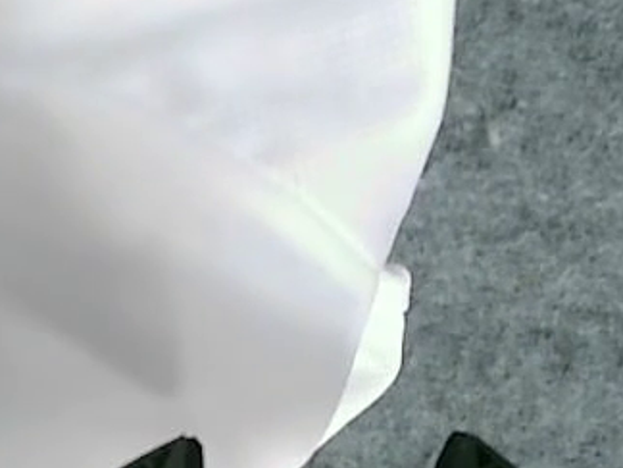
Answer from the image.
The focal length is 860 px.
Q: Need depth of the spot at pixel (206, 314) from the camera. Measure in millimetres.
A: roughly 184 mm
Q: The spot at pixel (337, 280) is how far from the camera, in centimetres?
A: roughly 18.5 cm
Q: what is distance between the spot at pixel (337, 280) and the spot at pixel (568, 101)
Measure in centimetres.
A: roughly 6.3 cm
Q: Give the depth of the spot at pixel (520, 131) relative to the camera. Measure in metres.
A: roughly 0.189 m
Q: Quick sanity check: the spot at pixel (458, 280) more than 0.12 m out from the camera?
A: yes
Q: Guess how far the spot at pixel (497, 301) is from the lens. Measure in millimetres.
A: roughly 186 mm
